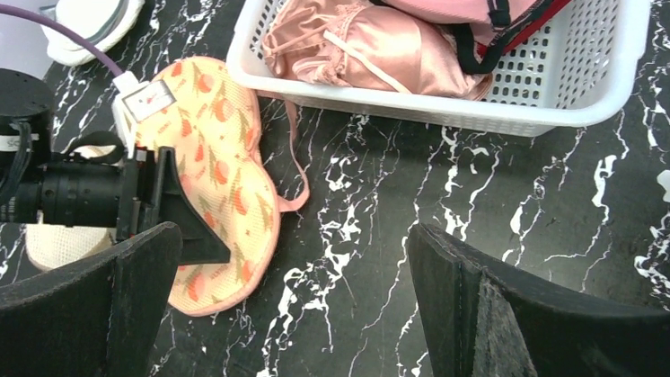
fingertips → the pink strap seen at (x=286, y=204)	27.6 centimeters
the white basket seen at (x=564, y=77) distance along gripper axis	22.4 centimeters
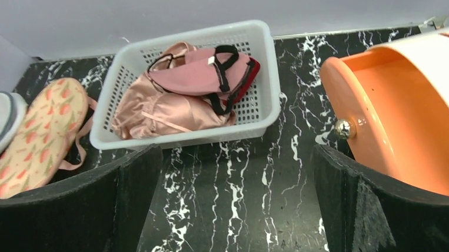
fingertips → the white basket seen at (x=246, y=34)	44.8 centimeters
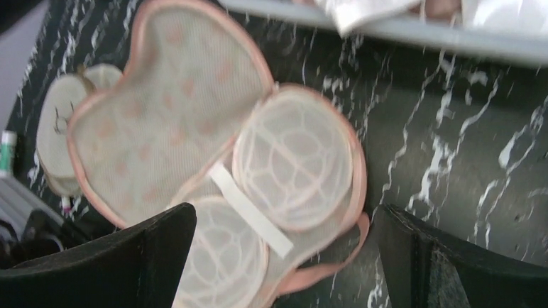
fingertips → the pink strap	21.5 centimeters
